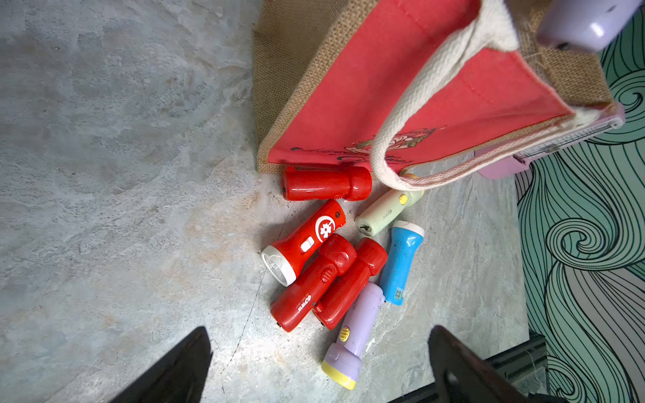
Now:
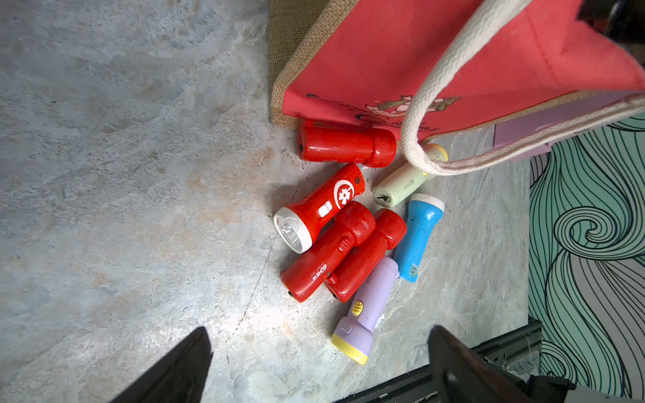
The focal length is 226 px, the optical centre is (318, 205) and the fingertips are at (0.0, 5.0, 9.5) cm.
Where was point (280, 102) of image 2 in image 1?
[264, 153]
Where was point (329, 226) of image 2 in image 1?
[313, 258]
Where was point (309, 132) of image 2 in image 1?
[290, 176]
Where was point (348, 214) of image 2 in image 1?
[330, 246]
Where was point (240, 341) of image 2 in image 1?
[234, 371]
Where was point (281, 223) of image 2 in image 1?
[268, 260]
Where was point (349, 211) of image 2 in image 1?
[331, 243]
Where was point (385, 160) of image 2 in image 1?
[363, 194]
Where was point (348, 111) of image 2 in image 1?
[329, 155]
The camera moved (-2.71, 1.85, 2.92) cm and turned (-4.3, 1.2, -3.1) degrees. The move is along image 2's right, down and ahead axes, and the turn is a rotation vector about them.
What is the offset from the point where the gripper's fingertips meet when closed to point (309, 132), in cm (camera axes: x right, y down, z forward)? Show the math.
Same point in image 1: (290, 176)
Lens distortion: small, but non-square pixels can throw off triangulation
Depth ~ 23.9 cm
Right of the camera ~ -0.9 cm
Down from the camera ~ -7.2 cm
Offset = (right, down, depth) - fingertips = (-0.9, -7.2, 23.9) - (0.0, 5.0, 9.5) = (-0.9, -12.2, 14.4) cm
Would closing now pinch that exact spot? no
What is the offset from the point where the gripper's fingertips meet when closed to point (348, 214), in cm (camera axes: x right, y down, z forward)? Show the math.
Same point in image 1: (330, 246)
Lens distortion: small
Corrected for the turn = (330, 246) rotated by (4.3, -1.2, 3.1) degrees = (323, 229)
Shift in x = 323 - 348 = -25 px
Pixels from centre = 323 - 318 = 5 px
Depth = (focal length * move right - pixels from centre * move ahead) / shift = (226 * (-2.71) - 5 * 2.92) / (-25) = (-612.46 - 14.6) / (-25) = -627.06 / (-25) = 25.1 cm
Right of the camera = (x - centre x) * depth / focal length = (348 - 318) * 25.1 / 226 = 3.3 cm
Down from the camera = (y - centre y) * depth / focal length = (214 - 205) * 25.1 / 226 = 1.0 cm
Offset = (right, down, depth) - fingertips = (3.3, 1.0, 25.1) - (0.0, 5.0, 9.5) = (3.3, -4.0, 15.6) cm
Would closing now pinch that exact spot? no
